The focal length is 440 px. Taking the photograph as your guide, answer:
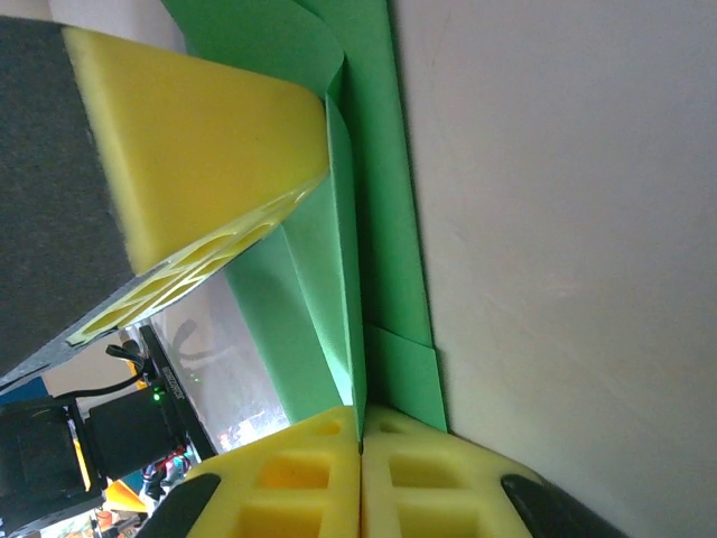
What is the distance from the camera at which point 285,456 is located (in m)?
0.071

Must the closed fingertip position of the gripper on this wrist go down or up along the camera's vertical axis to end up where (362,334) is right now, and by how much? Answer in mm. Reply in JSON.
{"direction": "up", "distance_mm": 21}

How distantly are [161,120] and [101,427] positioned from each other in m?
0.353

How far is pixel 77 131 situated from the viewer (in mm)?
61

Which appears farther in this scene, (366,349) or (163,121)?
(366,349)

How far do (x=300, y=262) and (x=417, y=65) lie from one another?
53 millimetres

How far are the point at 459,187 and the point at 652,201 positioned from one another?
24 mm

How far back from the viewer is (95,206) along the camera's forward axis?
0.206ft

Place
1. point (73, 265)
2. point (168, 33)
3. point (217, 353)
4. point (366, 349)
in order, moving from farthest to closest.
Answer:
point (217, 353)
point (168, 33)
point (366, 349)
point (73, 265)

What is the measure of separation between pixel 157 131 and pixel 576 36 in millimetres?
55

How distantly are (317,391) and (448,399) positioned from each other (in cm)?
4.9

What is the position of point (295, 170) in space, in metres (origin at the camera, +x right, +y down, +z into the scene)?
(-0.011, -0.017, 0.076)

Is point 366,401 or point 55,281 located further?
point 366,401

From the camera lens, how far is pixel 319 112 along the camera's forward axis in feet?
0.258

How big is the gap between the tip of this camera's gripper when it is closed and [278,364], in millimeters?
40

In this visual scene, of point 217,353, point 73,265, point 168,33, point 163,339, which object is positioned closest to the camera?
point 73,265

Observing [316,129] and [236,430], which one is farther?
[236,430]

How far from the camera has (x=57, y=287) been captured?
64mm

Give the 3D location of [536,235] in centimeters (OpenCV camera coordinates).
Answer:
(2.2, -0.4, 5.3)

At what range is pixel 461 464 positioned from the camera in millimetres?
68

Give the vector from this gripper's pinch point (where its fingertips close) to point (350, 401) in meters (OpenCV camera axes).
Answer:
(-0.003, -0.003, 0.007)

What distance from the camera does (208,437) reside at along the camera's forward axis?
33.1 centimetres

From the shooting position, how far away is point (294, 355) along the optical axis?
121mm

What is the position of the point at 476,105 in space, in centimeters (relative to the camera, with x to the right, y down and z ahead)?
(1.5, -2.0, 5.5)

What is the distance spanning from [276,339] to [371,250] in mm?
56

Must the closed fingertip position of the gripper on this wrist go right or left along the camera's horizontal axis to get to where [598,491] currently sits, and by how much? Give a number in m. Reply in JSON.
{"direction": "right", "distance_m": 0.029}

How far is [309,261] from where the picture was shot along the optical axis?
0.098 m
